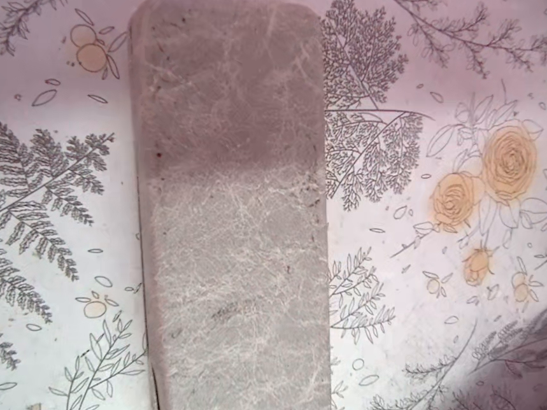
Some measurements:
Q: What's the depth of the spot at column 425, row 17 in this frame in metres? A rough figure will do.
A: 0.20 metres.
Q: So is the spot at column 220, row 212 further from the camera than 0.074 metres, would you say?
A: Yep.
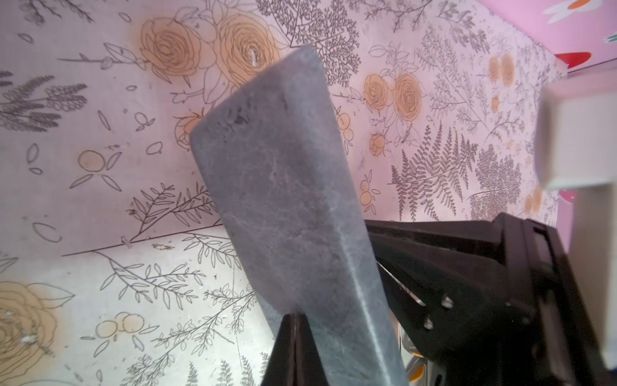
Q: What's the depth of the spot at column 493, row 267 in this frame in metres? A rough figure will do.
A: 0.10 metres.
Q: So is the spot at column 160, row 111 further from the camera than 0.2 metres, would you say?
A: Nope.
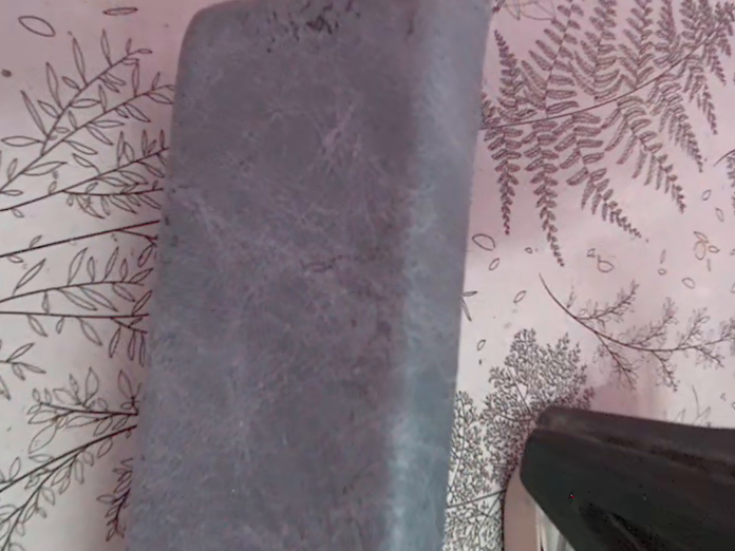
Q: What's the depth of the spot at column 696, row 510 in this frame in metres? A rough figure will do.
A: 0.14 metres.
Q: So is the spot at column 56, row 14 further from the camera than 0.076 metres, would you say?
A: Yep.
